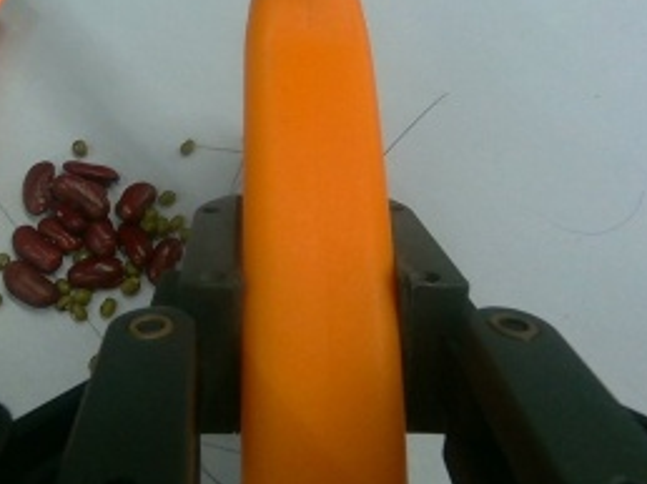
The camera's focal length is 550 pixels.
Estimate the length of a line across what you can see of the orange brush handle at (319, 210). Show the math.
Physical size: about 2.3 cm
Edges: (245, 213), (388, 208)
Apparent size = sqrt((388 - 245)^2 + (213 - 208)^2) = 143 px
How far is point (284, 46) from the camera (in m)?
0.100
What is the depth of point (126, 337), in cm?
7.0
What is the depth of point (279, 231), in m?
0.084
